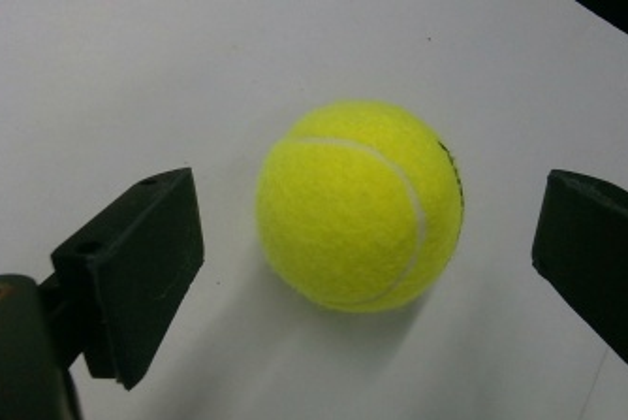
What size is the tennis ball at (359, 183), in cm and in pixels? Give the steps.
True size ≈ 6.1 cm
Endpoints: (359, 102), (359, 311)
Size in pixels = 311 - 102 = 209 px
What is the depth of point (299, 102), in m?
0.189
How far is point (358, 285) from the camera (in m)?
0.111
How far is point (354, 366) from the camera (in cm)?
14.5
